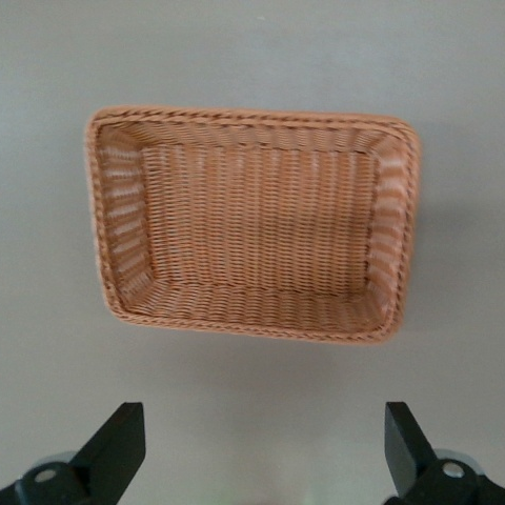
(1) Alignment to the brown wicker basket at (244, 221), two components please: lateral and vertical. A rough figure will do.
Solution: You'd go 5 centimeters left and 8 centimeters up.
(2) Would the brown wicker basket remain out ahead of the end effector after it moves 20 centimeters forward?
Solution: yes
